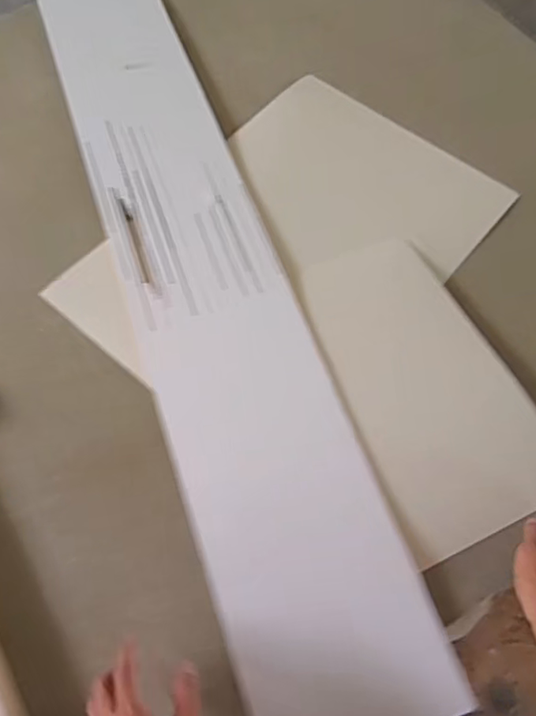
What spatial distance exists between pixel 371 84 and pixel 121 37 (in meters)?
0.43

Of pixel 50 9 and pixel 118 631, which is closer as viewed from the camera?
pixel 118 631

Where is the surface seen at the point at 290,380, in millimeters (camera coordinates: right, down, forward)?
(25, 31, 715)

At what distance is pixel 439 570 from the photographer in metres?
0.62

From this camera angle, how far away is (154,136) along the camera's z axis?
35.08 inches

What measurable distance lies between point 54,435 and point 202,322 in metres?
0.23

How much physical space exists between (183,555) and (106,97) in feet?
2.37

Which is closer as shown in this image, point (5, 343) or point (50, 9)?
point (5, 343)

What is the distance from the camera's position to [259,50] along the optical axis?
1.06 m

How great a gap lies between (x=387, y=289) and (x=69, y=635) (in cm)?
56.3

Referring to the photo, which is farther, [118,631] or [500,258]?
[500,258]

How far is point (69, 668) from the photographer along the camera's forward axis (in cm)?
56.3

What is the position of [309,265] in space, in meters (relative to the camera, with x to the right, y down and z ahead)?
(0.054, -0.125, 0.800)

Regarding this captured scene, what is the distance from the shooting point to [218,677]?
0.56 m

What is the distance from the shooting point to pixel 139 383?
699mm

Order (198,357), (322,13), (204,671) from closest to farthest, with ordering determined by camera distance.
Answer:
(204,671), (198,357), (322,13)

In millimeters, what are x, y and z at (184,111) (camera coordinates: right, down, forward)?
(-136, -386, 916)

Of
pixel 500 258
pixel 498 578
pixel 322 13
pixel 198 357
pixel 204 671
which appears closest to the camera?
pixel 204 671

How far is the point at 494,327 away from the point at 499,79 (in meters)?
0.46

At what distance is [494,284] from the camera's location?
0.80m

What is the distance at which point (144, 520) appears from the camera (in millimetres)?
636

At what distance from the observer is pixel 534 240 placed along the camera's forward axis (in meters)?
0.83

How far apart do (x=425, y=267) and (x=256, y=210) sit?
25.1cm
